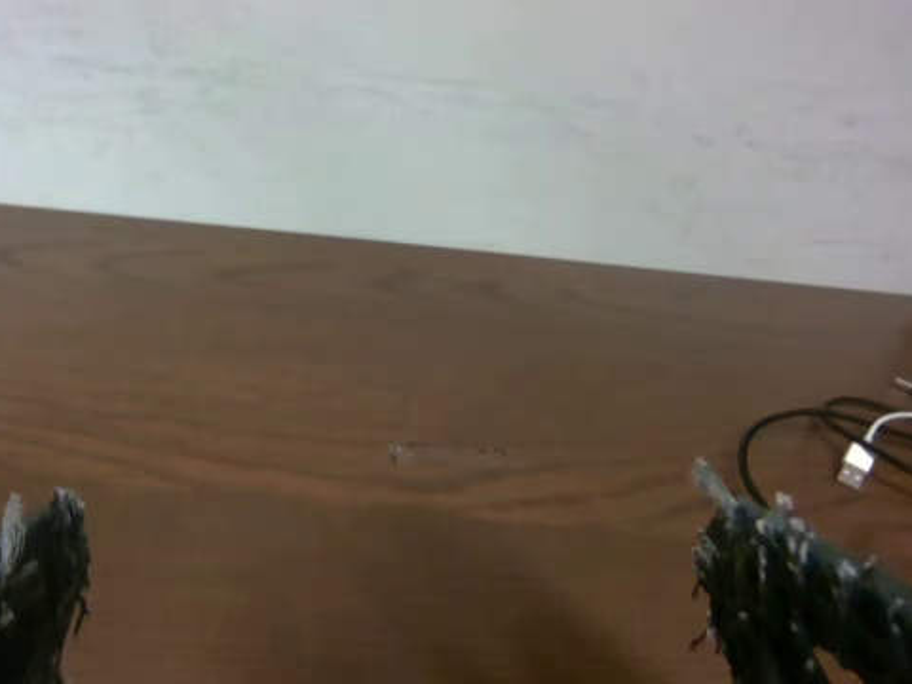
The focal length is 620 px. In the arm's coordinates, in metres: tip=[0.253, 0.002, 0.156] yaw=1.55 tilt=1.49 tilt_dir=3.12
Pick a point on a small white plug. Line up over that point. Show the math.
Small white plug: at (857, 462)
Spot straight below the gripper: below the picture
Error right in the picture ≈ 0.304 m
Error up in the picture ≈ 0.231 m
Picture right, in the arm's axes = (cos(yaw), sin(yaw)) = (cos(1.55), sin(1.55)) = (0.021, 1.000)
Picture up, in the arm's axes = (-sin(yaw), cos(yaw)) = (-1.000, 0.021)
Move = error right · picture right + error up · picture up = 0.304 · (0.021, 1.000) + 0.231 · (-1.000, 0.021) = (-0.225, 0.309) m
Target = tip + move = (0.253, 0.002) + (-0.225, 0.309) = (0.028, 0.311) m
Length of the move = √((-0.225)² + 0.309²) = 0.382 m
Lined up already (within 0.02 m)? 0.382 ≥ 0.02, so no
